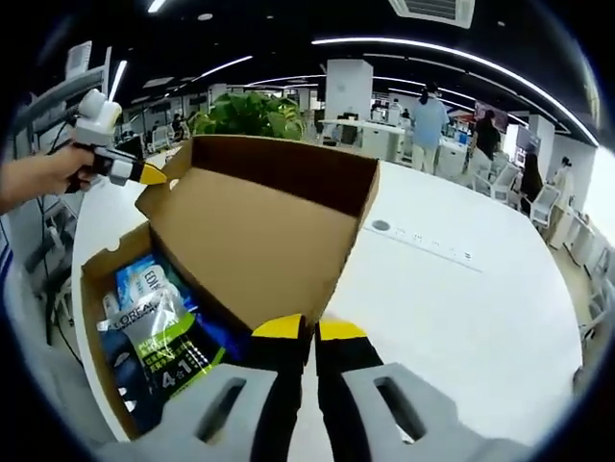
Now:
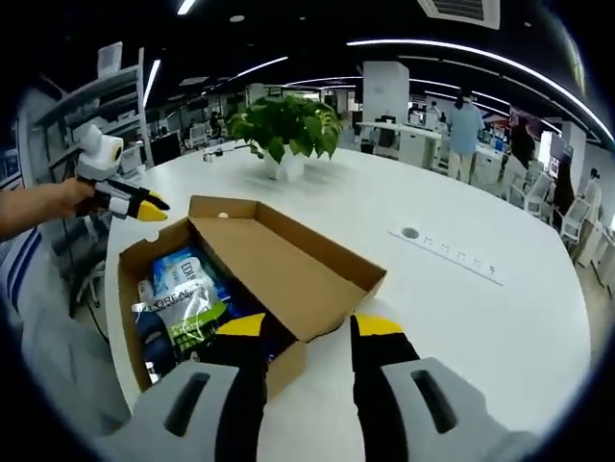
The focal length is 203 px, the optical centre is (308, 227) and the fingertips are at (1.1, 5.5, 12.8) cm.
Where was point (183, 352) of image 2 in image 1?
[154, 373]
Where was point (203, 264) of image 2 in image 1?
[166, 271]
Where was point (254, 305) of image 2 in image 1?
[222, 314]
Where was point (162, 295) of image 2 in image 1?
[127, 310]
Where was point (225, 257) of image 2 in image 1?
[187, 262]
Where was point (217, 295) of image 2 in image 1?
[184, 305]
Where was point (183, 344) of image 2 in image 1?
[153, 364]
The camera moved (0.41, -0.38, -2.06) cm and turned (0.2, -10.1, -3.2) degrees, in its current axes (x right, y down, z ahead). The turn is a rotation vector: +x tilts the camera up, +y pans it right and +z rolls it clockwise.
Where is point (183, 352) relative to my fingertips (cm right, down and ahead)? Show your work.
Match in image 1: (154, 373)
Lens distortion: too large to triangulate
Depth ~ 14.0 cm
Right of the camera ~ -12.1 cm
Down from the camera ~ 12.0 cm
Offset = (right, down, depth) - fingertips = (-12.1, 12.0, 14.0) - (1.1, 5.5, 12.8) = (-13.2, 6.5, 1.2) cm
Would the fingertips close on that exact spot? no
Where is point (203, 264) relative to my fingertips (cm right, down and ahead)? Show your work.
Match in image 1: (166, 271)
Lens distortion: too large to triangulate
Depth ~ 28.9 cm
Right of the camera ~ -16.8 cm
Down from the camera ~ 5.8 cm
Offset = (right, down, depth) - fingertips = (-16.8, 5.8, 28.9) - (1.1, 5.5, 12.8) = (-17.9, 0.3, 16.1) cm
Would the fingertips close on that exact spot? no
